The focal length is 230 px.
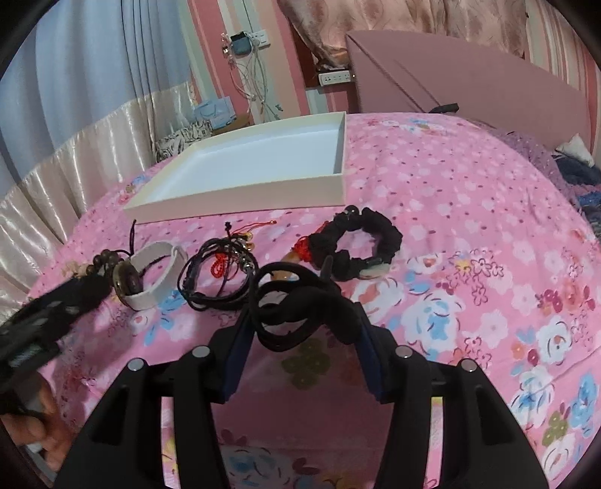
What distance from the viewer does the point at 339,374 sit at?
108 mm

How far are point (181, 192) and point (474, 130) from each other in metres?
0.533

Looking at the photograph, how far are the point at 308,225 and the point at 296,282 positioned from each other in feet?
0.307

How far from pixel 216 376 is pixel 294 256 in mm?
123

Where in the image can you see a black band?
(296,311)

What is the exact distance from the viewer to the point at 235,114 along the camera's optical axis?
3.305ft

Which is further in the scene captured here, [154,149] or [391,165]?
[154,149]

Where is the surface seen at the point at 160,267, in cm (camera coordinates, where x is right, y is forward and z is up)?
(-14.4, 20.7, -2.1)

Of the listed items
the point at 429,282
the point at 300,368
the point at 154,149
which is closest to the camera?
the point at 300,368

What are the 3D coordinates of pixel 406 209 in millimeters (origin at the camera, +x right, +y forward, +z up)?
(93, 188, 33)

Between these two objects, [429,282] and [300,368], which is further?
[429,282]

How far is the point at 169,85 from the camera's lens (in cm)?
78.0

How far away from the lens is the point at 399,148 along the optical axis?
0.870ft

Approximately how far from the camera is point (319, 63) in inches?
31.83

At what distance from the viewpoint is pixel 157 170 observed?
0.466 metres

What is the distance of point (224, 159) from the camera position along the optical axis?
37.8 centimetres

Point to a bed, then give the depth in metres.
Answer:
(469, 211), 0.170 metres

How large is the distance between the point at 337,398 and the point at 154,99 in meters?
1.045

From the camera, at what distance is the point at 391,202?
19.9cm
